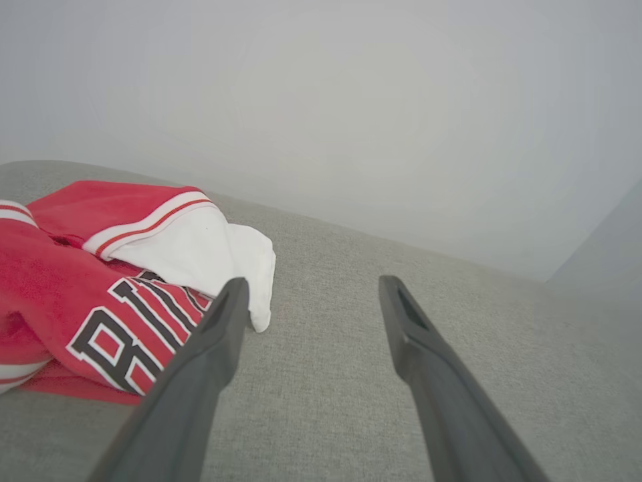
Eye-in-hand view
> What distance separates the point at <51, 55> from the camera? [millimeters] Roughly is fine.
443
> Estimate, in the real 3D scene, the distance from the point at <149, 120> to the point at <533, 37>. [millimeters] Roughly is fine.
601
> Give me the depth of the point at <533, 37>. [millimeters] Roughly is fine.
476
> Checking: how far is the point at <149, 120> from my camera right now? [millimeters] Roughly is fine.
506
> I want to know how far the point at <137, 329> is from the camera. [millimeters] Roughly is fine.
182
